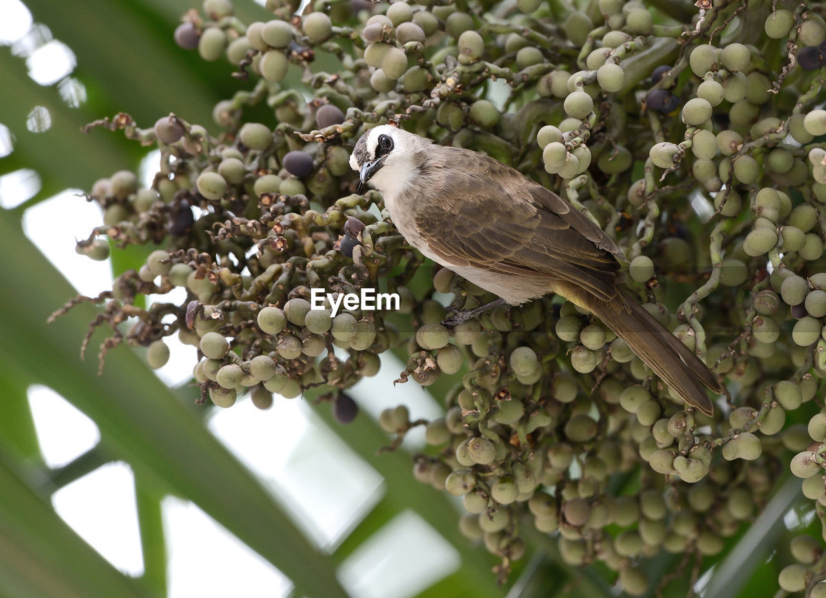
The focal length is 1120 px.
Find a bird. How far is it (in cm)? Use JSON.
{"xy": [518, 244], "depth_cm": 49.0}
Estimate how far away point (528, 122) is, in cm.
50.4
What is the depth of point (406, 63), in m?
0.485
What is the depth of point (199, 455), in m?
0.598
